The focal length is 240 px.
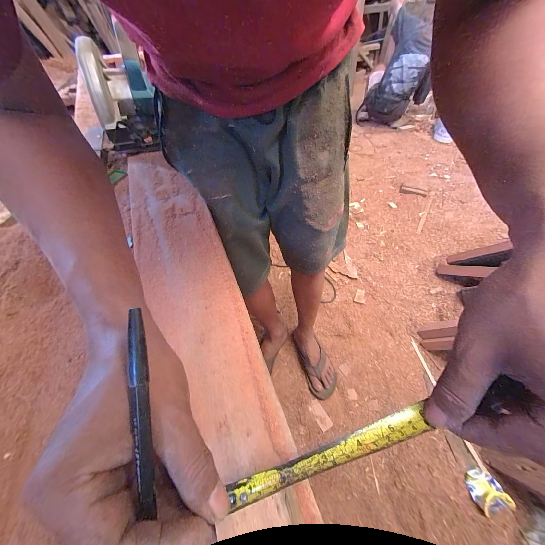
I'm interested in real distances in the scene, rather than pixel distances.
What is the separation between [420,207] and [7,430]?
2.091 meters

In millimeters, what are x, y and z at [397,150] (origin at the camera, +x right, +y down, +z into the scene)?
(1242, -1213, 2399)

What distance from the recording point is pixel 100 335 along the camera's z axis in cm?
15.1

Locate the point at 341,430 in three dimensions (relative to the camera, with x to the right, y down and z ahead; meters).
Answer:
(0.241, 0.554, 0.845)

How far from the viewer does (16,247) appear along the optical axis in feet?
1.222

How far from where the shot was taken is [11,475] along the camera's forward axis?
0.672ft

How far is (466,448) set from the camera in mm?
756

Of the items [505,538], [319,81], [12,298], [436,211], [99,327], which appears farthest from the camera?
[436,211]

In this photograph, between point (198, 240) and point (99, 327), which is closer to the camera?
point (99, 327)

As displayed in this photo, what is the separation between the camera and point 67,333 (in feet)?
0.912

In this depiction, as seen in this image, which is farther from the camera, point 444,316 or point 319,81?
point 444,316

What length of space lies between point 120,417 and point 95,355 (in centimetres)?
4.4

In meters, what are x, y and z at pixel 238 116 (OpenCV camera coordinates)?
(-0.052, -0.239, 0.371)

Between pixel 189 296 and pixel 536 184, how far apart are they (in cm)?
31.4

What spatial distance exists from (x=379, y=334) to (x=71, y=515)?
106.2 centimetres

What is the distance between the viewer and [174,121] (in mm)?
384

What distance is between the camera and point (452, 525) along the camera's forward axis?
0.648m

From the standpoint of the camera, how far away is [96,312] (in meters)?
0.156

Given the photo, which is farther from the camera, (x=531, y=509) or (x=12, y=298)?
(x=531, y=509)

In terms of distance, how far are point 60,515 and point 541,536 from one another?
107.1 centimetres

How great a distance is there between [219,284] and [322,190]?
0.956 ft

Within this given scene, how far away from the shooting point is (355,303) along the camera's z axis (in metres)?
1.108

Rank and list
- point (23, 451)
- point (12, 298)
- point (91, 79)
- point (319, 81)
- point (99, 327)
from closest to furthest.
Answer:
1. point (99, 327)
2. point (23, 451)
3. point (12, 298)
4. point (319, 81)
5. point (91, 79)
